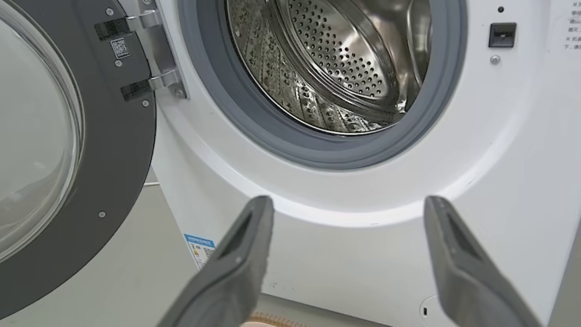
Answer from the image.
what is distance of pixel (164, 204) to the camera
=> 113.4 centimeters.
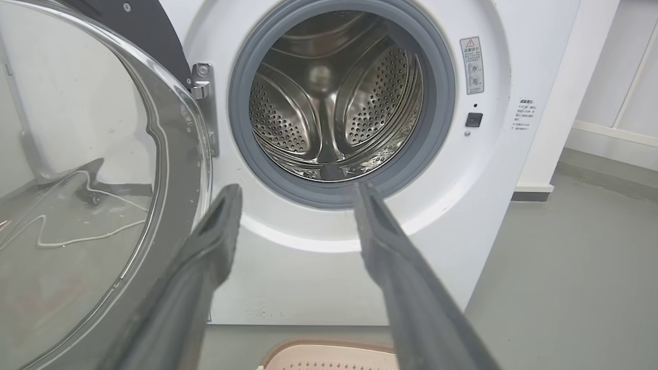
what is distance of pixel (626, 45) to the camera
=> 139.5 centimeters.
